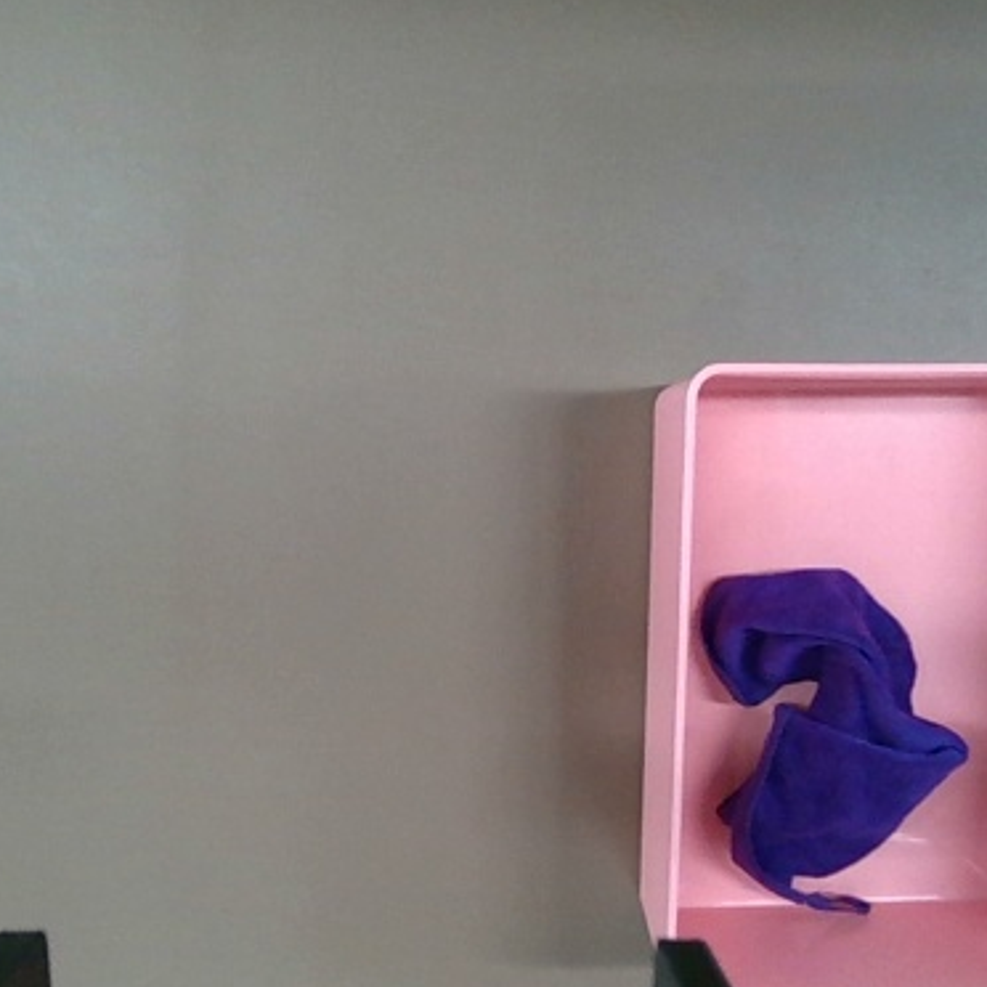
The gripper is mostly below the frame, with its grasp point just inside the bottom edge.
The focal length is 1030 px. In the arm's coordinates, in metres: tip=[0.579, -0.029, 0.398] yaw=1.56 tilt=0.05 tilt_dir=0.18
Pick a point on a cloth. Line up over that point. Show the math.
Cloth: at (845, 768)
Where the gripper would land: (396, 575)
Error right in the image ≈ 0.231 m
Error up in the image ≈ -0.096 m
Image right, in the arm's axes = (cos(yaw), sin(yaw)) = (cos(1.56), sin(1.56)) = (0.011, 1.000)
Image up, in the arm's axes = (-sin(yaw), cos(yaw)) = (-1.000, 0.011)
Move = error right × image right + error up × image up = 0.231 × (0.011, 1.000) + (-0.096) × (-1.000, 0.011) = (0.099, 0.230) m
New position = tip + move = (0.579, -0.029) + (0.099, 0.230) = (0.678, 0.201) m
Length of the move = √(0.099² + 0.230²) = 0.250 m
Already lined up (within 0.02 m)? 0.250 ≥ 0.02, so no
